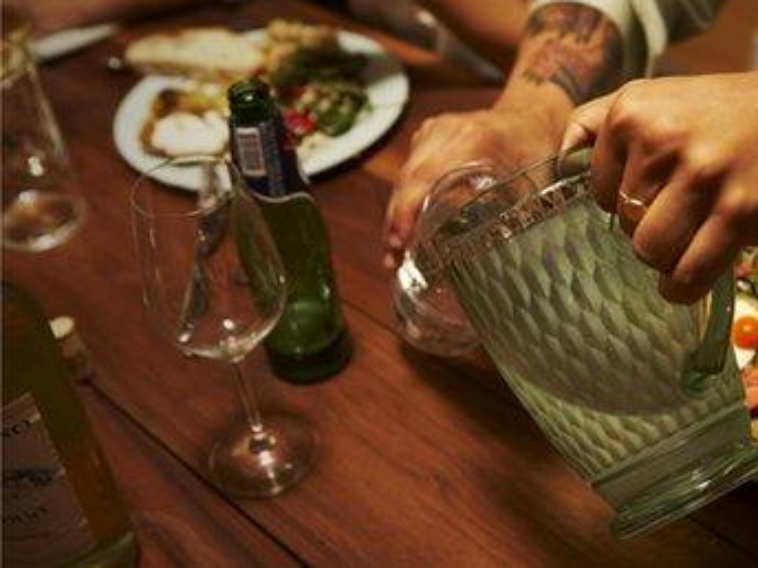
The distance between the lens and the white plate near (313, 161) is 1331 millimetres.
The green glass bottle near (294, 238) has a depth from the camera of 1126 millimetres.
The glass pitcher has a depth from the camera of 856 millimetres.
